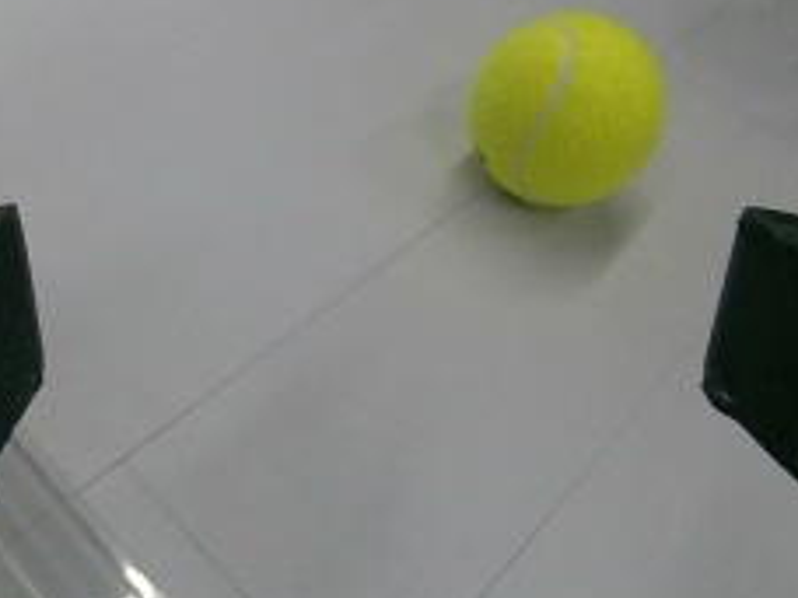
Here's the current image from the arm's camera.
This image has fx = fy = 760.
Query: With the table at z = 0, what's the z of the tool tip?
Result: approximately 11 centimetres
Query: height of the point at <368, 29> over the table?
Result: approximately 0 centimetres
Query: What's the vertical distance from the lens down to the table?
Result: approximately 19 centimetres
